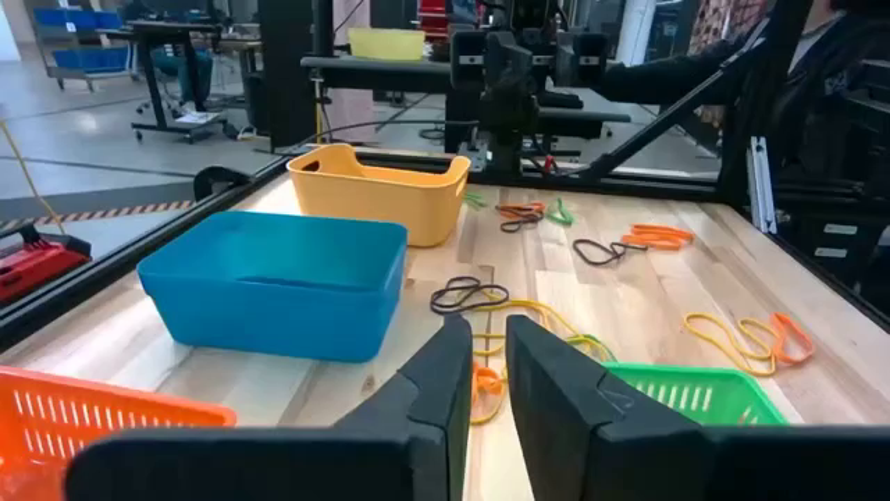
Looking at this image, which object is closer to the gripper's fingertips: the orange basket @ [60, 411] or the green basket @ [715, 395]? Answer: green basket
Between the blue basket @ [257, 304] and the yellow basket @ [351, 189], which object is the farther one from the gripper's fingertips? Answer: yellow basket
